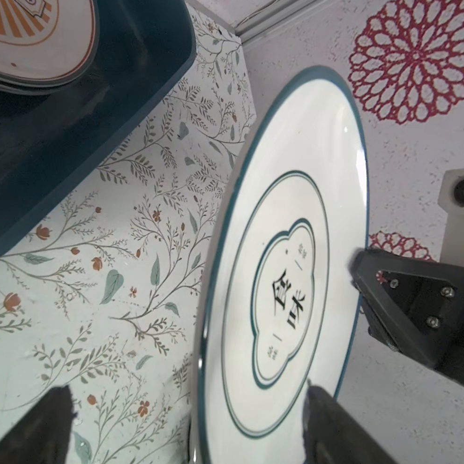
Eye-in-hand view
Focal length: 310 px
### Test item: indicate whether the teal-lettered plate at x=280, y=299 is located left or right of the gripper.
Right.

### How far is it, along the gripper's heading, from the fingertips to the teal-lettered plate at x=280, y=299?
5.7 centimeters.

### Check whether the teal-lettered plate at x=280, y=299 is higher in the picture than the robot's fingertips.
Yes.

